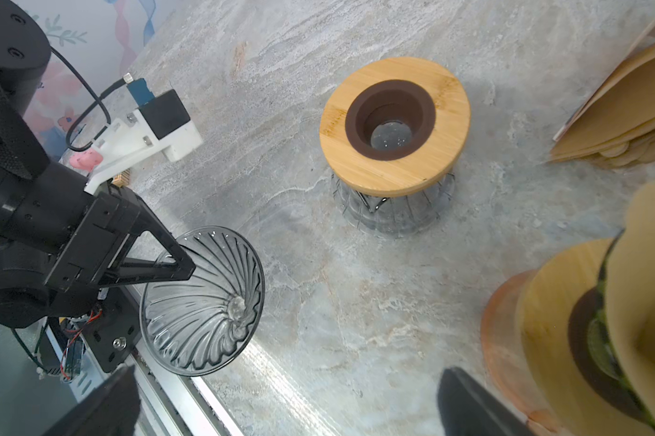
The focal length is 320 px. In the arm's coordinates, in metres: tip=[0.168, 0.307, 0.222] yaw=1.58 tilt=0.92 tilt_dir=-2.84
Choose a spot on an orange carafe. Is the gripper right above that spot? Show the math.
Orange carafe: at (504, 342)
Where the gripper would land: (373, 359)
Offset right in the image ≈ 0.097 m
Offset up in the image ≈ 0.011 m
Image right, in the arm's axes = (cos(yaw), sin(yaw)) = (cos(1.58), sin(1.58)) = (-0.009, 1.000)
Image up, in the arm's axes = (-sin(yaw), cos(yaw)) = (-1.000, -0.009)
Move = offset right * image right + offset up * image up = 0.097 * (-0.009, 1.000) + 0.011 * (-1.000, -0.009) = (-0.012, 0.097) m
Target = tip + move = (0.168, 0.307) + (-0.012, 0.097) = (0.156, 0.404) m
Length of the move = sqrt((-0.012)^2 + 0.097^2) = 0.098 m
Lined up (within 0.02 m)? 0.098 >= 0.02, so no
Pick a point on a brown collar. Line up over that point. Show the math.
Brown collar: at (395, 116)
Where the gripper would land: (373, 359)
Offset right in the image ≈ 0.043 m
Offset up in the image ≈ 0.157 m
Image right, in the arm's axes = (cos(yaw), sin(yaw)) = (cos(1.58), sin(1.58)) = (-0.009, 1.000)
Image up, in the arm's axes = (-sin(yaw), cos(yaw)) = (-1.000, -0.009)
Move = offset right * image right + offset up * image up = 0.043 * (-0.009, 1.000) + 0.157 * (-1.000, -0.009) = (-0.157, 0.042) m
Target = tip + move = (0.168, 0.307) + (-0.157, 0.042) = (0.011, 0.349) m
Length of the move = sqrt((-0.157)^2 + 0.042^2) = 0.163 m
Already lined up (within 0.02 m)? 0.163 >= 0.02, so no
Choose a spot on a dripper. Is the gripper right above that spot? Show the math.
Dripper: at (203, 298)
Where the gripper would land: (373, 359)
Offset right in the image ≈ -0.139 m
Offset up in the image ≈ 0.048 m
Image right, in the arm's axes = (cos(yaw), sin(yaw)) = (cos(1.58), sin(1.58)) = (-0.009, 1.000)
Image up, in the arm's axes = (-sin(yaw), cos(yaw)) = (-1.000, -0.009)
Move = offset right * image right + offset up * image up = -0.139 * (-0.009, 1.000) + 0.048 * (-1.000, -0.009) = (-0.047, -0.139) m
Target = tip + move = (0.168, 0.307) + (-0.047, -0.139) = (0.121, 0.168) m
Length of the move = sqrt((-0.047)^2 + (-0.139)^2) = 0.147 m
Lined up (within 0.02 m)? 0.147 >= 0.02, so no
